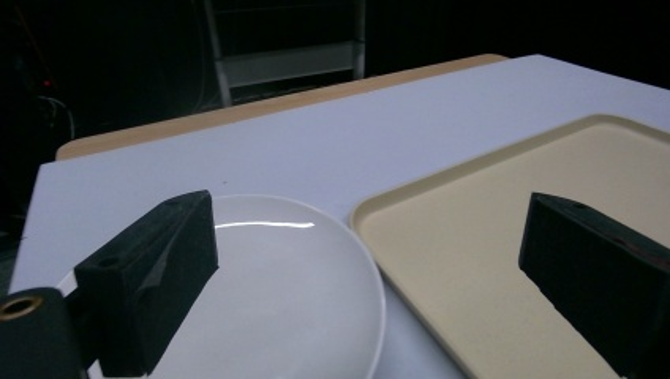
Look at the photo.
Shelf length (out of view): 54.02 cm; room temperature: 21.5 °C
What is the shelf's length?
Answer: 54.02 cm
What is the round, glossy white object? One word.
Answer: Plate
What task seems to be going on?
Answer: Gripper hovering, open and empty, over tableware
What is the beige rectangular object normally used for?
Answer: Carrying or serving items
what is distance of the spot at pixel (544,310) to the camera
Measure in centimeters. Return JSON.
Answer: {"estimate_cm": 21.3}
